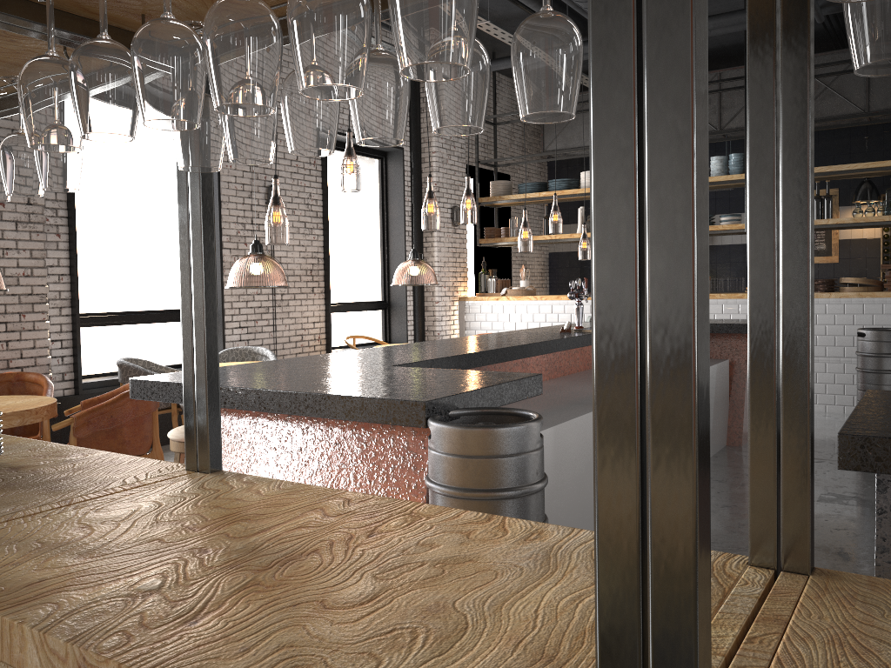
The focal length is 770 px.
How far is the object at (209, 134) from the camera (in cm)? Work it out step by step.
Endpoints: (206, 61), (198, 171)
Physical size ≈ 21.1 cm
Size in pixels = √((206 - 198)² + (171 - 61)²) = 110 px
Distance from the camera = focal length · physical size / size in pixels = 770 · 21.1 / 110 = 147.7 cm
